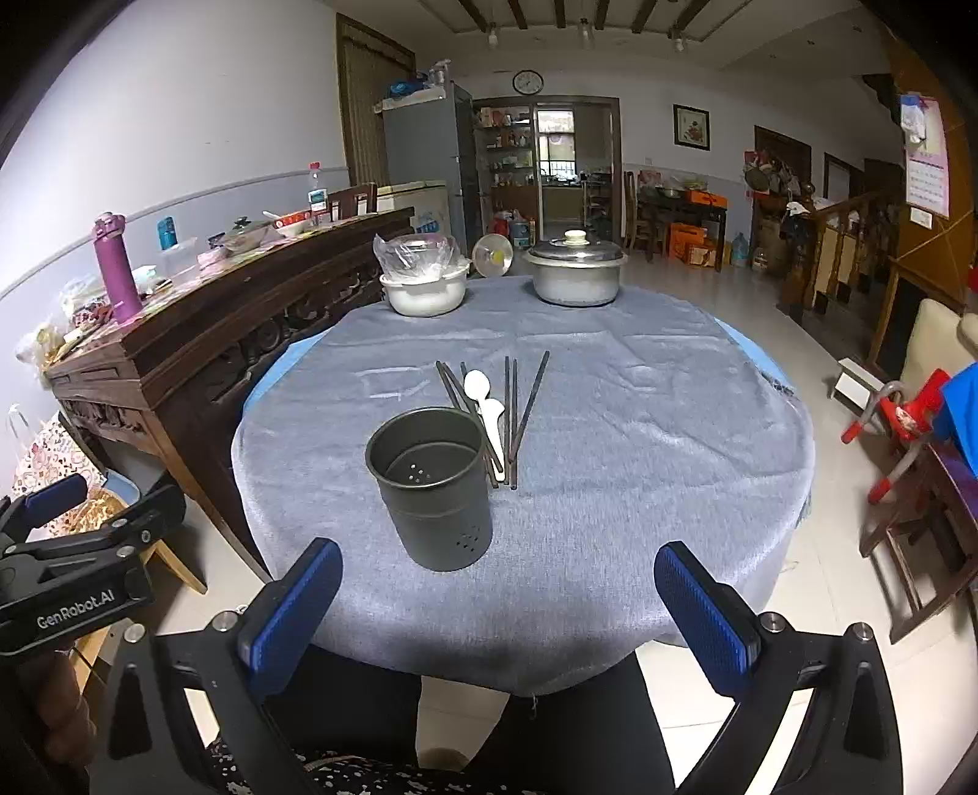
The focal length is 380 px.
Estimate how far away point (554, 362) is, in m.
0.53
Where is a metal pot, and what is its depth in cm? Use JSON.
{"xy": [579, 271], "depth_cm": 64.8}
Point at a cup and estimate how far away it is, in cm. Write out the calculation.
Position in the image: (426, 454)
Edges: (421, 408), (435, 570)
Apparent size = √((435 − 421)² + (570 − 408)²) = 163 px
Real size ≈ 12.4 cm
Distance from the camera = focal length × real size / apparent size = 380 × 12.4 / 163 = 28.9 cm
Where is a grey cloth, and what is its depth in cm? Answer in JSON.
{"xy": [657, 434], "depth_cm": 39.0}
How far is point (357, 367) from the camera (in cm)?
56.1
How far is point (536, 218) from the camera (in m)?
4.22
